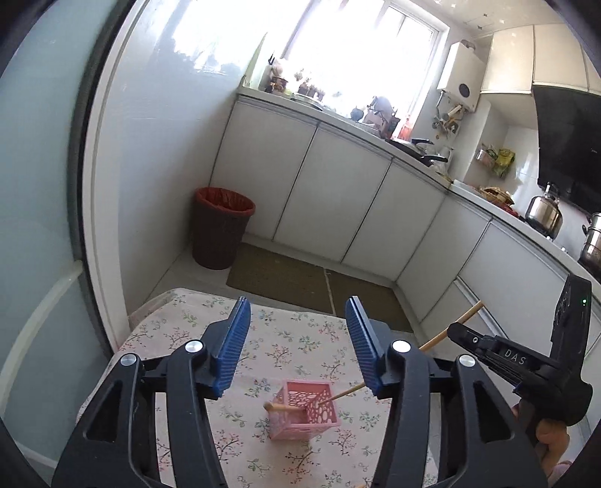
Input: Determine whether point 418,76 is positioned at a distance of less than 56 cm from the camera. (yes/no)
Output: No.
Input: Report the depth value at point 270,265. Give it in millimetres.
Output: 1179
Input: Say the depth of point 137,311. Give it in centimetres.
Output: 44
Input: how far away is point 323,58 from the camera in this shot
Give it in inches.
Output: 50
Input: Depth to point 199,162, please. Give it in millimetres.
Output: 807
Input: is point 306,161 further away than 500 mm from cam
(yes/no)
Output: Yes.
